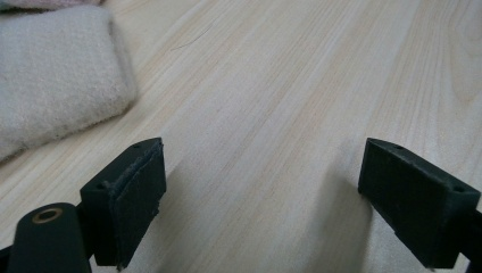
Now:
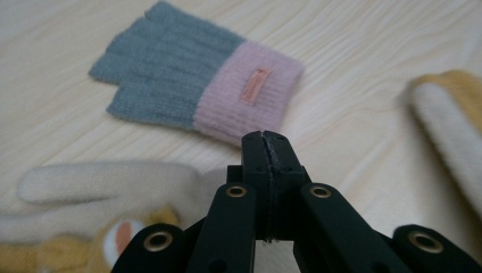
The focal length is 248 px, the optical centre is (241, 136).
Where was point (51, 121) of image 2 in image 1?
out of view
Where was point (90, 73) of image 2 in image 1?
out of view
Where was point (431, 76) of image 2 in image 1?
out of view
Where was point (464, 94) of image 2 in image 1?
out of view
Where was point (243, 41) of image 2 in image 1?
out of view
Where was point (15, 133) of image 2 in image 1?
out of view
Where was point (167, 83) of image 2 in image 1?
out of view
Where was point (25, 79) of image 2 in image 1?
out of view
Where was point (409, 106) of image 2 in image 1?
out of view
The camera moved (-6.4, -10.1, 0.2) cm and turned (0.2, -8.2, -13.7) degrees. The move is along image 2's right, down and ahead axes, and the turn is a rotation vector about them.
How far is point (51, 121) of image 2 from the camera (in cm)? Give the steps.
In image 1: out of view, so can't triangulate
Depth by eye: about 17.4 cm
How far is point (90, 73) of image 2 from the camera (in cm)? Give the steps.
In image 1: out of view, so can't triangulate
Depth by eye: about 19.0 cm
